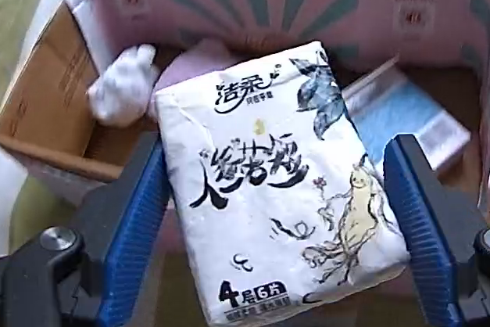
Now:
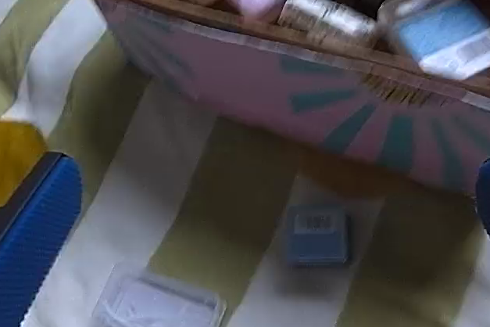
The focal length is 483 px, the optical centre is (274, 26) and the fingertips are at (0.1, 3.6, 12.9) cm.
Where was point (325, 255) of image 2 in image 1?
out of view
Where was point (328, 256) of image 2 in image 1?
out of view
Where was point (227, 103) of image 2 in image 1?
[171, 238]
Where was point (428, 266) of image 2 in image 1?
out of view
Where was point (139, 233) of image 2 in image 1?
out of view
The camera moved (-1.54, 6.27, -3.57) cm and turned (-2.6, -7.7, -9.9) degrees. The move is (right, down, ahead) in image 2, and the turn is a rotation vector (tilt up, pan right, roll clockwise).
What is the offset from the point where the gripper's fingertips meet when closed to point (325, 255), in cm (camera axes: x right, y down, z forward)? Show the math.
Same point in image 1: out of view, so can't triangulate
Estimated depth ≈ 26.9 cm
Right of the camera ≈ 3.1 cm
Down from the camera ≈ 14.0 cm
Offset = (right, down, depth) − fingertips = (3.1, 14.0, 26.9) − (0.1, 3.6, 12.9) = (3.0, 10.4, 14.0) cm
Between the fingers? no
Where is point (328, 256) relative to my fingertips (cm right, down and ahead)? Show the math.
Same point in image 1: out of view, so can't triangulate
Estimated depth ≈ 26.8 cm
Right of the camera ≈ 3.3 cm
Down from the camera ≈ 13.9 cm
Offset = (right, down, depth) − fingertips = (3.3, 13.9, 26.8) − (0.1, 3.6, 12.9) = (3.2, 10.3, 13.9) cm
Between the fingers? no
